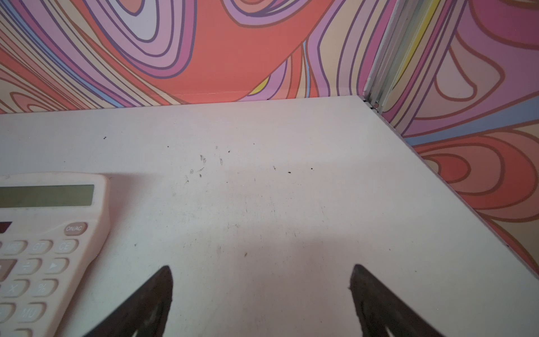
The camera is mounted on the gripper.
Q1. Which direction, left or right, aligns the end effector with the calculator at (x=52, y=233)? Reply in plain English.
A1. From what I can see, left.

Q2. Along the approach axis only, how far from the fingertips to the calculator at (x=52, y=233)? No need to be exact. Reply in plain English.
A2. Something like 6 centimetres.

